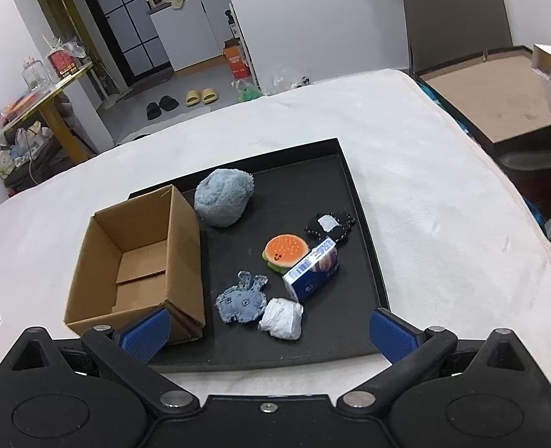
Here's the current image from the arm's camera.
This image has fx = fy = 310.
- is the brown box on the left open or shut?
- the brown box is open.
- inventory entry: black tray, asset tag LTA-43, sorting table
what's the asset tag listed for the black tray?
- the asset tag for the black tray is LTA-43.
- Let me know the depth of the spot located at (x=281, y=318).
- 310 mm
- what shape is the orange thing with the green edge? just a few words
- roughly round
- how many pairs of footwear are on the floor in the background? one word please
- two
